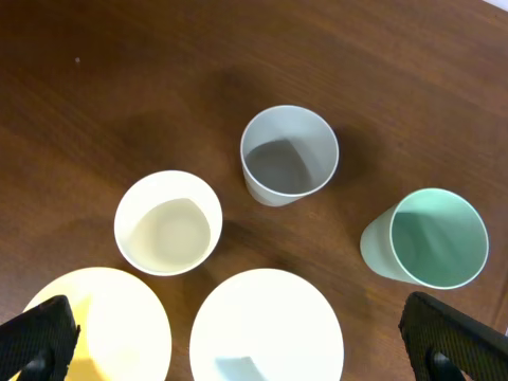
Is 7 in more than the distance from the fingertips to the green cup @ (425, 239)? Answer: No.
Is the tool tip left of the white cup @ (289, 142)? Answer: Yes.
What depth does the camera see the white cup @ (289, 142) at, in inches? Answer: About 12.9 in.
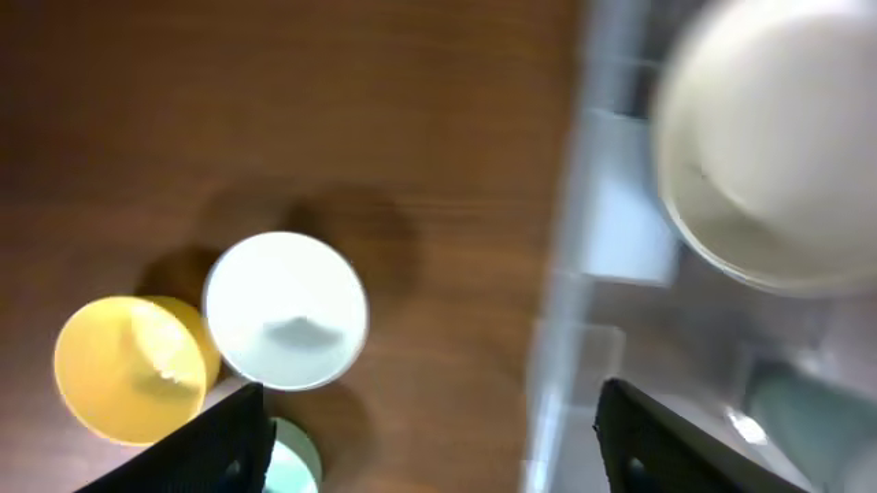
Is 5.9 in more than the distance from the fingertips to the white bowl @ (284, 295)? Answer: No.
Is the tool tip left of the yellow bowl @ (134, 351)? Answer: No.
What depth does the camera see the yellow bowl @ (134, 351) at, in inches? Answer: About 14.9 in.
